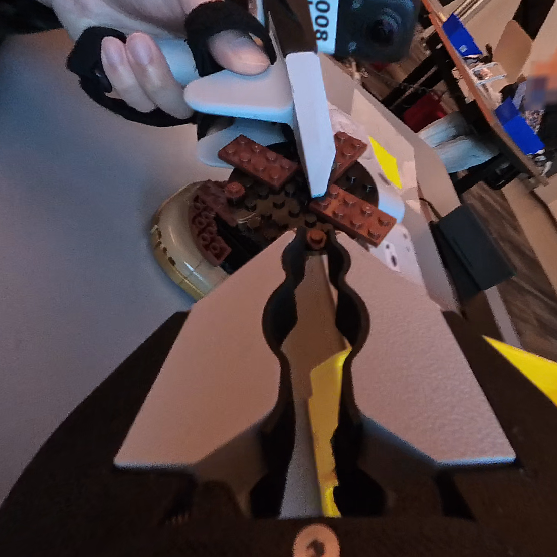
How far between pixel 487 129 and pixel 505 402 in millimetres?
2547

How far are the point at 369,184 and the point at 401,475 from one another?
4.99 inches

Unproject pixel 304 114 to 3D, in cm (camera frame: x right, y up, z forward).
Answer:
(1.2, 6.7, 16.2)

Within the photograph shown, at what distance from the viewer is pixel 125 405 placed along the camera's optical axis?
78 millimetres

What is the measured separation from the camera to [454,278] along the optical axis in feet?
1.773

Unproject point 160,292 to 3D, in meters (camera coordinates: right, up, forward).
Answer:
(-0.065, -0.008, 0.244)

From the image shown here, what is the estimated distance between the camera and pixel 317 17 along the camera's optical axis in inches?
9.70

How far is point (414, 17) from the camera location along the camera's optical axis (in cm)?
23.3

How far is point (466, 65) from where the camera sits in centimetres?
225.2

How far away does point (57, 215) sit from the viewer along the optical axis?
0.749 ft

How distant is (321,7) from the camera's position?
9.48 inches

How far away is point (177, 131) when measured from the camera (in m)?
0.324

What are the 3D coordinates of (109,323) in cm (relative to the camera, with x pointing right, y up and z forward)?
(-8.3, -2.3, 21.6)

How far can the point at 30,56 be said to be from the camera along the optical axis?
0.884ft
